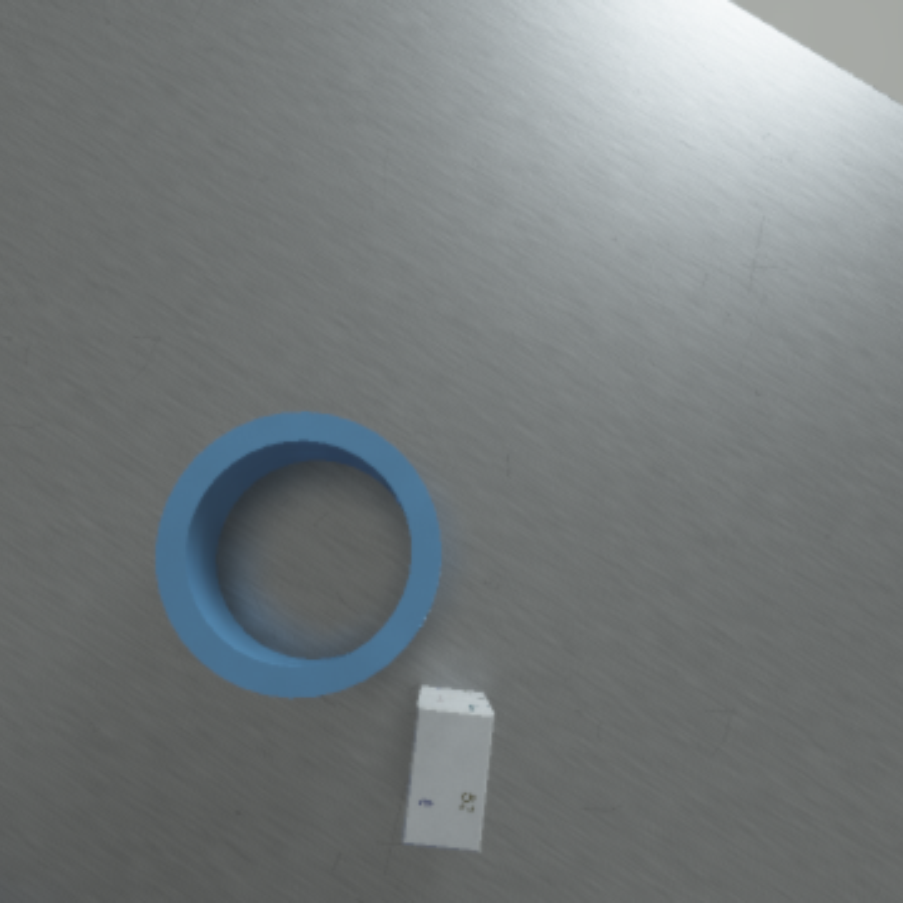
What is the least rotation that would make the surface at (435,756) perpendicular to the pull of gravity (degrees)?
0°.
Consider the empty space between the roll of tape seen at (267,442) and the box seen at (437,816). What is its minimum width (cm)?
1.5 cm.
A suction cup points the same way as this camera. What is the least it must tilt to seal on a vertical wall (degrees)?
81°.
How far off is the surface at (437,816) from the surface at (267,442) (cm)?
13.4 cm.
